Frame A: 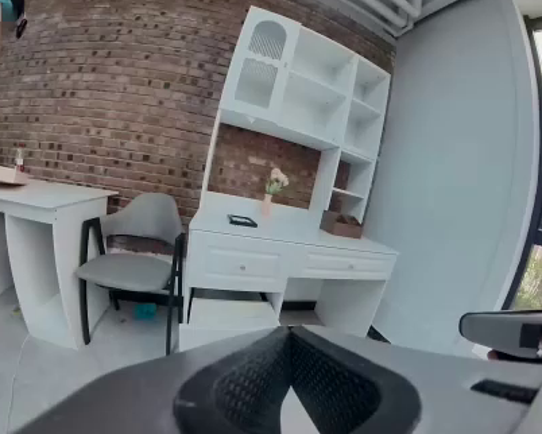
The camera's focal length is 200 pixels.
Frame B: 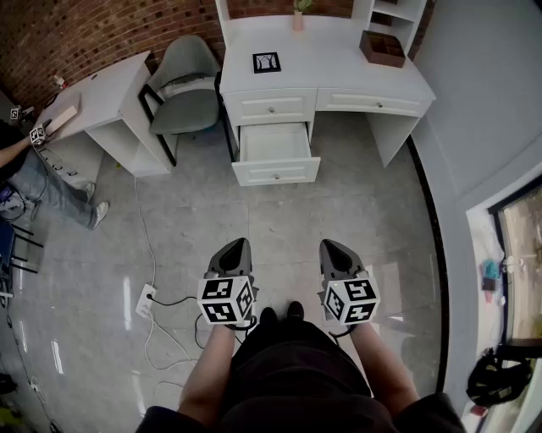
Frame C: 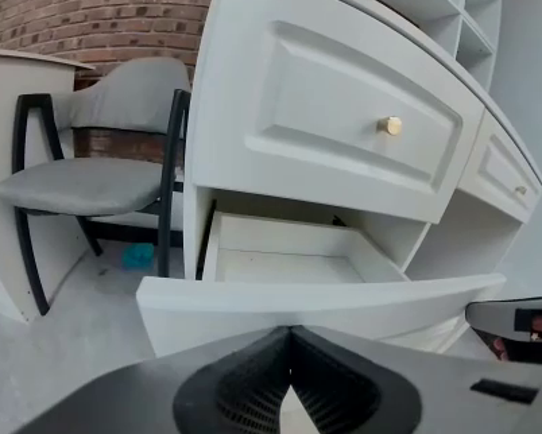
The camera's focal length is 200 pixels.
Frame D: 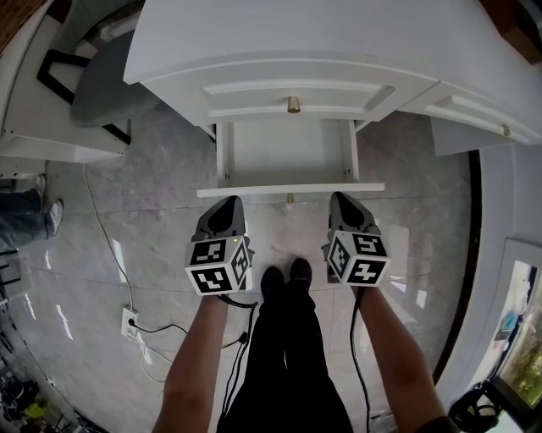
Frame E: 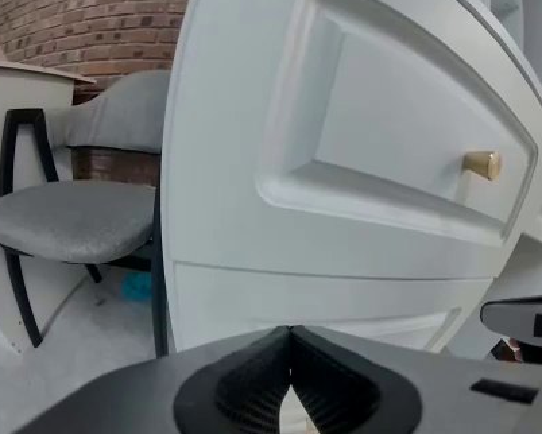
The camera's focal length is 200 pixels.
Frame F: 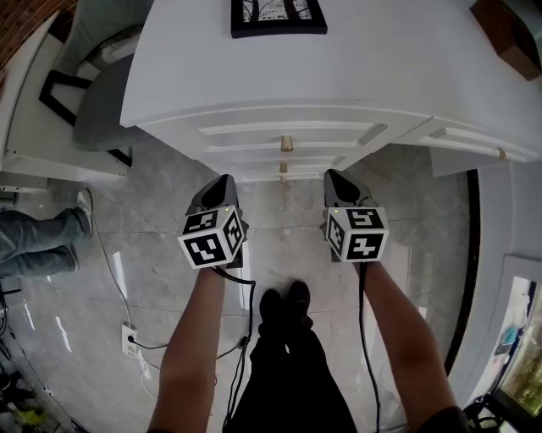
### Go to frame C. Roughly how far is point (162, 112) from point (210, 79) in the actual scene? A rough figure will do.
about 56 cm

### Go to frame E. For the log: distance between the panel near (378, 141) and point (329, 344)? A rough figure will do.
about 11 cm

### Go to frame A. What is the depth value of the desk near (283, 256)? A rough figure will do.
about 78 cm

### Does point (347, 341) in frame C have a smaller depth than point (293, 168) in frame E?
yes

